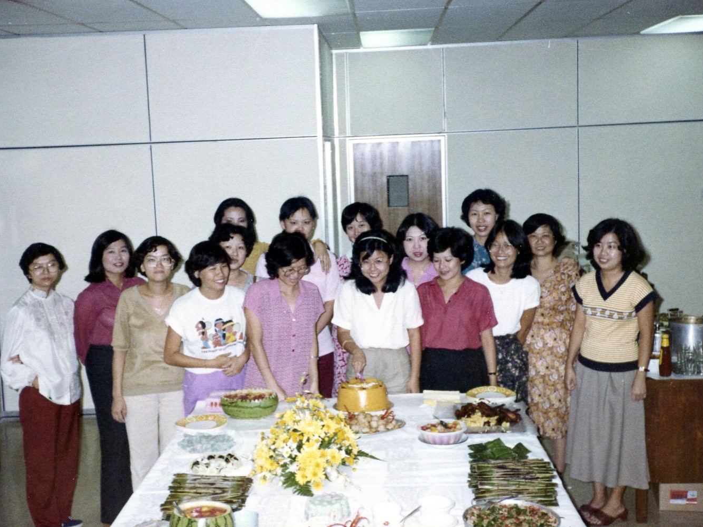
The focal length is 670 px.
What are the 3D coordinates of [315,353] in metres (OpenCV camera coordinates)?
(-0.18, 0.45, 3.35)

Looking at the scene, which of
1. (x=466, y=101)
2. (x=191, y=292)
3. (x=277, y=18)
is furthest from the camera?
(x=466, y=101)

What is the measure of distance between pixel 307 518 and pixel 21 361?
7.15ft

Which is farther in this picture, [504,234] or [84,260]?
[84,260]

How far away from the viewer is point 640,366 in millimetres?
3399

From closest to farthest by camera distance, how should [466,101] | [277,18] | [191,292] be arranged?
[191,292]
[277,18]
[466,101]

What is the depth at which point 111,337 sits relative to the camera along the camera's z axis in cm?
353

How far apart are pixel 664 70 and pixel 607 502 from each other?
4479 millimetres

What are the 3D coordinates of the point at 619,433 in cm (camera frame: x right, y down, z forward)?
(138, 87, 347)

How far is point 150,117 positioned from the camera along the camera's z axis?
18.7ft

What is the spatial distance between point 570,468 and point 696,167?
4.08 metres

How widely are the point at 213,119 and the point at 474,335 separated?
3318 mm

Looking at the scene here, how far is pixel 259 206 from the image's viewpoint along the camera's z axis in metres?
5.81

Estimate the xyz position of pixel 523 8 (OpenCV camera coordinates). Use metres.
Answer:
(1.31, -1.94, 5.13)

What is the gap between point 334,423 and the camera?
2.05m

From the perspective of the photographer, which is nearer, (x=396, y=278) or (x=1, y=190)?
(x=396, y=278)

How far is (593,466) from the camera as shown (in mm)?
3539

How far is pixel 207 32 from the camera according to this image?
18.4 feet

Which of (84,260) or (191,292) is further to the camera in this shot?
(84,260)

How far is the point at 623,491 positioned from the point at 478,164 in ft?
12.2

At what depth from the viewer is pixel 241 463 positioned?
90.9 inches

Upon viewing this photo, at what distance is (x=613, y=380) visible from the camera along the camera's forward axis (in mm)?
3439

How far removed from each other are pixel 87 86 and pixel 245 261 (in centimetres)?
250
